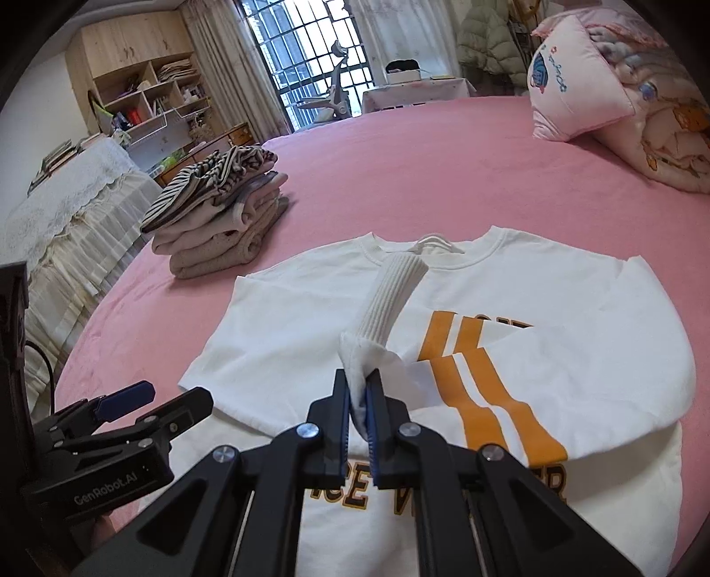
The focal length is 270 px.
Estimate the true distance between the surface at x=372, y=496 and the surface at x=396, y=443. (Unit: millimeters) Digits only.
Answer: 120
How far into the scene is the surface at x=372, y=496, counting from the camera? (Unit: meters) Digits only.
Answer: 0.155
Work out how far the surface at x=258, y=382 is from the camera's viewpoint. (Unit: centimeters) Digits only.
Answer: 24.5
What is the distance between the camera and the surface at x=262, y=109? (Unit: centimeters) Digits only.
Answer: 186.8
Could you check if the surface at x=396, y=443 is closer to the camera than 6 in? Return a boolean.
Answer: True
